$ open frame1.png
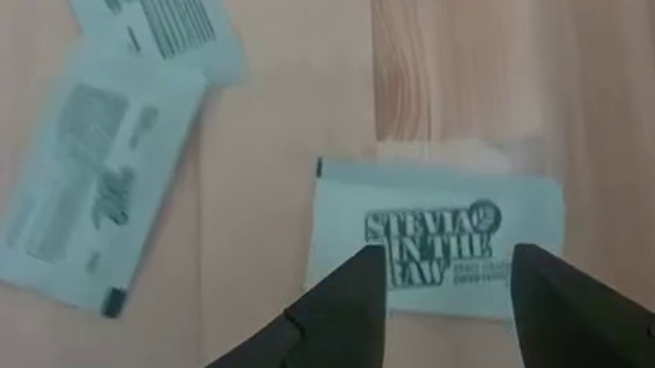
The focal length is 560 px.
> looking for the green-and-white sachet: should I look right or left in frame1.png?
Left.
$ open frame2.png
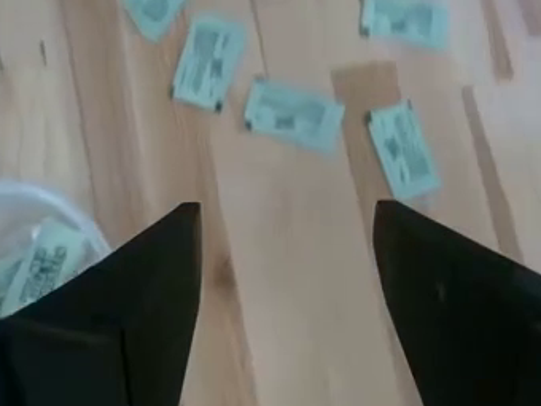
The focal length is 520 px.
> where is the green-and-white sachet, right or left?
Right.
